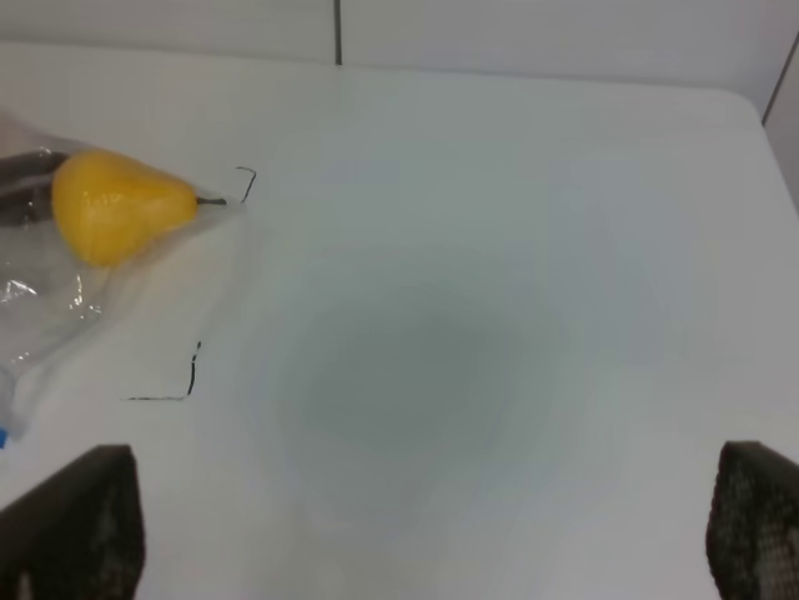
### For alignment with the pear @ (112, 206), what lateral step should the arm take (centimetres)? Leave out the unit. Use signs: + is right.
-18.9

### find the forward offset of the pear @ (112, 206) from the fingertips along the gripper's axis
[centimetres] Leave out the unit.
38.4

